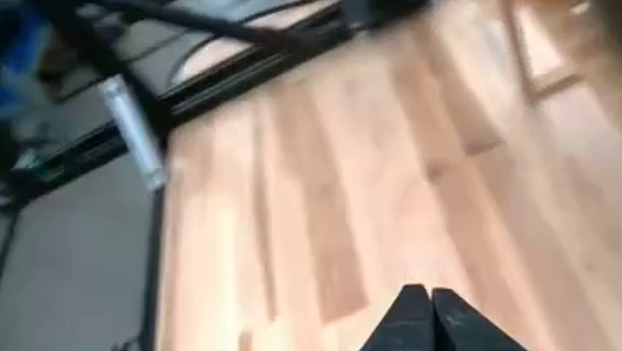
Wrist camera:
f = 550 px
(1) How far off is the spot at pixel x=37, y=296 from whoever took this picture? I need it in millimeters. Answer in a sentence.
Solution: In camera coordinates, the spot at pixel x=37, y=296 has a depth of 2326 mm.
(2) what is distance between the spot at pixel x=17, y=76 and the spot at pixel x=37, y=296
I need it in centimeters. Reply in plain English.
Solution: Straight-line distance, the spot at pixel x=17, y=76 to the spot at pixel x=37, y=296: 103.6 cm.
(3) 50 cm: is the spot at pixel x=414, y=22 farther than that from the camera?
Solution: Yes.
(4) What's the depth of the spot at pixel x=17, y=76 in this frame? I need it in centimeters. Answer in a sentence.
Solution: The z-distance from the camera to the spot at pixel x=17, y=76 is 269.1 cm.
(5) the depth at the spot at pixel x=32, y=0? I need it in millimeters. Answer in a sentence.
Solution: Seen from the camera, the spot at pixel x=32, y=0 lies at a depth of 685 mm.
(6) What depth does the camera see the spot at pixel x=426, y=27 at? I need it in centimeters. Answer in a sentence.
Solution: The camera is separated from the spot at pixel x=426, y=27 by 69.4 cm.
